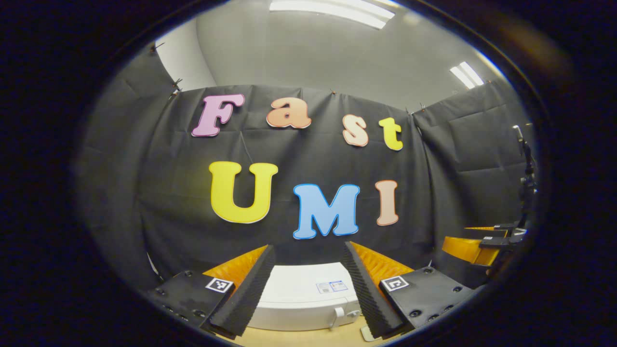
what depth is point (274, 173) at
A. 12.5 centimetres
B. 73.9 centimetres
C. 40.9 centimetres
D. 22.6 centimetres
B. 73.9 centimetres
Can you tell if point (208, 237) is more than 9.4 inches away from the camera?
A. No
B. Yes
B. Yes
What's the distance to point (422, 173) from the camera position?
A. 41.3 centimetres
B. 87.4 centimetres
B. 87.4 centimetres
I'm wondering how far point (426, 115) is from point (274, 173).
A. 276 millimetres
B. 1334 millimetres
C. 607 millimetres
B. 1334 millimetres
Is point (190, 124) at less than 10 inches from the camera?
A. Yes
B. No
B. No
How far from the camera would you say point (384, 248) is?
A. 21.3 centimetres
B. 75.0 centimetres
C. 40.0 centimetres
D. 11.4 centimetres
B. 75.0 centimetres
